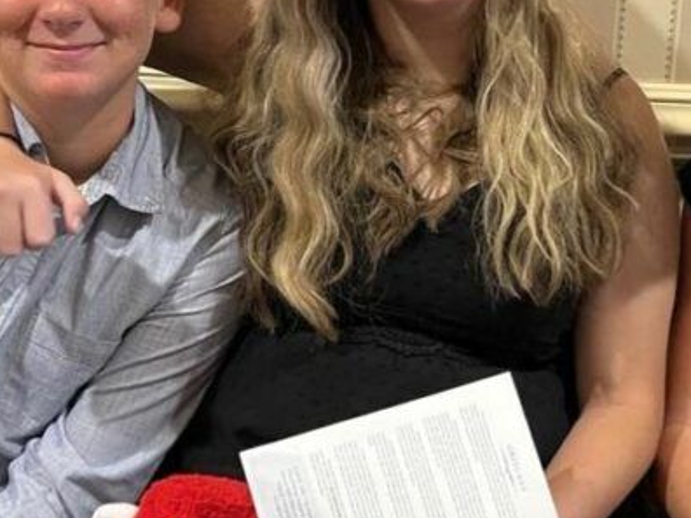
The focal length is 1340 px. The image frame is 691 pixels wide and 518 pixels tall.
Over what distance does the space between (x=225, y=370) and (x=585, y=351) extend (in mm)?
428

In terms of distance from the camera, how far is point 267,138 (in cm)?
155

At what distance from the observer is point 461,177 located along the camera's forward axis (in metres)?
1.54

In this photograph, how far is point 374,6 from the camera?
5.28 ft

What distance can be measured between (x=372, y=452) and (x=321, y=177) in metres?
0.33

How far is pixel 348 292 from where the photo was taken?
5.08 feet

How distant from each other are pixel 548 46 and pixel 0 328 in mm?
695

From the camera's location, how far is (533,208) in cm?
147

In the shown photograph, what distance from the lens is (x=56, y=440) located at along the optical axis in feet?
5.05

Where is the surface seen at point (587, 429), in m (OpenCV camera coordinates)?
(0.28, 0.20, 1.51)

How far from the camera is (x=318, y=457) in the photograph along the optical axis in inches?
54.0

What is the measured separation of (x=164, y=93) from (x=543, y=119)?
0.64m

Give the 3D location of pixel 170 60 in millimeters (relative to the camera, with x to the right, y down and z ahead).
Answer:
(-217, -248, 1703)

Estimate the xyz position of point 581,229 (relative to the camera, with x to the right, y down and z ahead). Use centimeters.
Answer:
(27, -3, 150)

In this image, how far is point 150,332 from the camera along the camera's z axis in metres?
1.53

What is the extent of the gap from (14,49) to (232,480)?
0.51 metres

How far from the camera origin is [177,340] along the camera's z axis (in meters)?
1.53

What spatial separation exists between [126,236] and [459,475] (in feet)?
1.51
